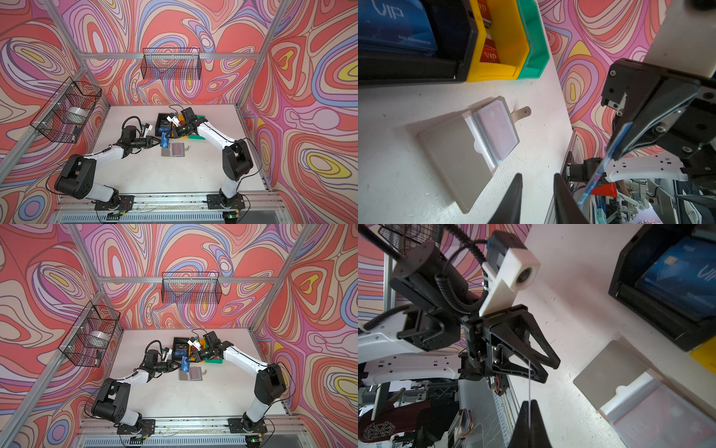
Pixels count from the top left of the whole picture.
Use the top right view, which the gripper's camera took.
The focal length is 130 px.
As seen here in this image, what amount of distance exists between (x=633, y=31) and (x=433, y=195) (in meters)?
0.787

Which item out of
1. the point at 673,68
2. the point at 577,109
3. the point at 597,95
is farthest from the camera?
the point at 577,109

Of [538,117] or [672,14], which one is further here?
[538,117]

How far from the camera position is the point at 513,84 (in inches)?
12.37

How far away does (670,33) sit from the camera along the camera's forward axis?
10.5 cm

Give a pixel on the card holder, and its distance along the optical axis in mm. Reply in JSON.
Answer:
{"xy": [450, 155], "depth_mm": 152}

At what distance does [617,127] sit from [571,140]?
0.589 metres

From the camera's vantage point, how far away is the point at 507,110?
270 millimetres

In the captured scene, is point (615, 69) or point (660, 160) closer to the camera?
point (615, 69)

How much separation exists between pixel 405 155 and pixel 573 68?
27.43 inches

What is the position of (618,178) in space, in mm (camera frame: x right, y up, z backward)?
(251, -199, -390)

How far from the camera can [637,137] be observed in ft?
0.307

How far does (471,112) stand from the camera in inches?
7.88

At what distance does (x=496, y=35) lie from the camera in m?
0.262

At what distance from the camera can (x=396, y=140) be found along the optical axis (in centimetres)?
12.6

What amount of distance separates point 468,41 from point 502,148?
16.4 cm

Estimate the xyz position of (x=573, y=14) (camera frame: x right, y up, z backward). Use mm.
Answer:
(174, 439, -618)

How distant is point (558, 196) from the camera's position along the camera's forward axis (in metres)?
0.075
